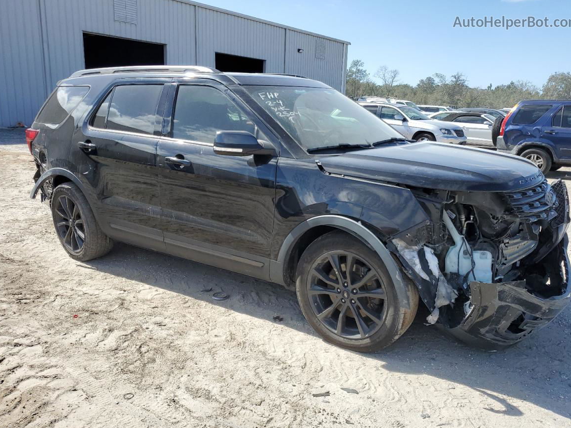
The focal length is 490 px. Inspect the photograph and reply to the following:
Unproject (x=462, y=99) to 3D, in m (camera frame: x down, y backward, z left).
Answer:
(-15.45, -65.09, -23.85)

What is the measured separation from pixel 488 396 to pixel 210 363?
1774 mm

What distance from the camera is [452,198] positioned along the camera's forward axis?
3070 mm

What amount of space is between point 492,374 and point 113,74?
13.9 feet

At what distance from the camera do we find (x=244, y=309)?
411 cm

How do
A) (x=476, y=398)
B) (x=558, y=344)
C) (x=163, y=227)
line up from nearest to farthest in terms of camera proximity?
(x=476, y=398)
(x=558, y=344)
(x=163, y=227)

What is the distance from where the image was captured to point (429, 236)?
118 inches

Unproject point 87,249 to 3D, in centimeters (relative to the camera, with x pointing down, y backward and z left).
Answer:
(36, -497, 200)

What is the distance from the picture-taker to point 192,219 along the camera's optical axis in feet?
13.2

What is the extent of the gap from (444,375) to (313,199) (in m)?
1.45

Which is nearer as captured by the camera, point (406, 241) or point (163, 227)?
point (406, 241)

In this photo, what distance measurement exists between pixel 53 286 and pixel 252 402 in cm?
259

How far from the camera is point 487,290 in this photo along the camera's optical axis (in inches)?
112

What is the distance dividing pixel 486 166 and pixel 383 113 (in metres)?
12.9

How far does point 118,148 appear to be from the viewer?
443 cm

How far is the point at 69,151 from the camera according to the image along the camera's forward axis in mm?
4874

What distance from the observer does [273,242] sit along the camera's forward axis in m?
3.60

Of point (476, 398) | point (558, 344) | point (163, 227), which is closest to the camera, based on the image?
point (476, 398)

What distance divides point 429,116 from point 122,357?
1660cm

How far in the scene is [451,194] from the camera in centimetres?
304

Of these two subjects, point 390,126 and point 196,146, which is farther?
point 390,126

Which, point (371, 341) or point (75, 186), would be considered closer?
point (371, 341)

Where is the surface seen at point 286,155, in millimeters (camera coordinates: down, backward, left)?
(-423, -3525, -8)
